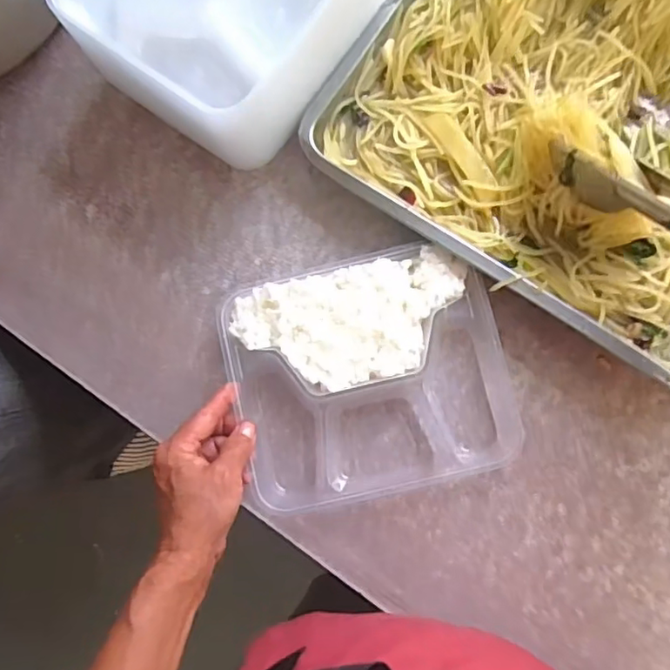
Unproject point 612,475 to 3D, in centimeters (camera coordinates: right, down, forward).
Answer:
(21.7, 11.0, 45.7)

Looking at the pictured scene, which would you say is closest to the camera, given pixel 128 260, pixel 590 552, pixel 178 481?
pixel 178 481

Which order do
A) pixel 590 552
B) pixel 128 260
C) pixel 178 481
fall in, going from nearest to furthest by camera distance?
1. pixel 178 481
2. pixel 590 552
3. pixel 128 260

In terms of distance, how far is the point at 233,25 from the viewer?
0.432 meters

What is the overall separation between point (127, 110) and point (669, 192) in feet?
1.466

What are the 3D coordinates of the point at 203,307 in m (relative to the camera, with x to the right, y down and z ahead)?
(-0.112, -0.023, 0.498)

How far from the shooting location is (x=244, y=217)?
0.508 metres

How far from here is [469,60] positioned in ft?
1.623

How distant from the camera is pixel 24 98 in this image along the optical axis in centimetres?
52.9

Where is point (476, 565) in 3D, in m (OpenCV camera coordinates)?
(0.110, 0.179, 0.455)

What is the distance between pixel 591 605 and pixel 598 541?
0.156 feet

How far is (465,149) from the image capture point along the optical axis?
0.485m

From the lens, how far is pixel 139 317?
498 millimetres

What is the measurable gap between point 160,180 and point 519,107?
0.312 m

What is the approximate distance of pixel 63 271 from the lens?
506mm

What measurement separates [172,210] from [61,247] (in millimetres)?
101

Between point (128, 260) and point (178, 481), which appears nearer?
point (178, 481)

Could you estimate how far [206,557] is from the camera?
1.285 ft

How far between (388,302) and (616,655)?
317 mm

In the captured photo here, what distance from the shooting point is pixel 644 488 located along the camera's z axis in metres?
0.455

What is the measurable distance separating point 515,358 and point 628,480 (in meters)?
0.127

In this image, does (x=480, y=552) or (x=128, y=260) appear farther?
(x=128, y=260)

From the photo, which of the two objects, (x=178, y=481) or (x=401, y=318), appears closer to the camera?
(x=178, y=481)
